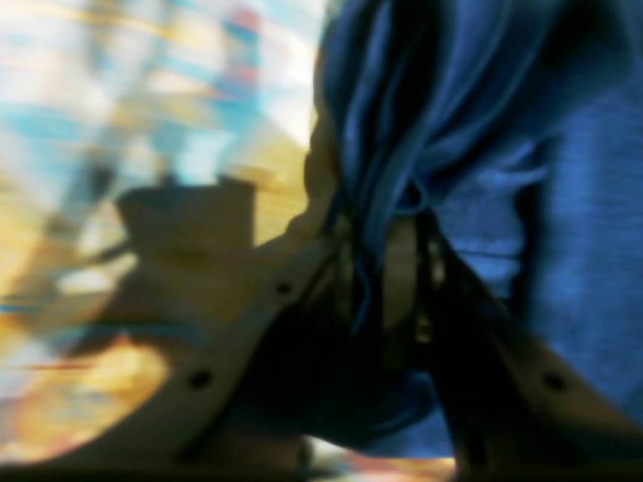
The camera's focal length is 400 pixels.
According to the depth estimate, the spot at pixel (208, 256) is 0.13 metres from the camera.
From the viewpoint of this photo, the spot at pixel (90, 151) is 0.13 metres away.
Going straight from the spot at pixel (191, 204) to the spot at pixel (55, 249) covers 0.04 metres.
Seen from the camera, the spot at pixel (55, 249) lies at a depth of 0.13 metres.
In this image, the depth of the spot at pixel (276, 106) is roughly 0.13 metres.
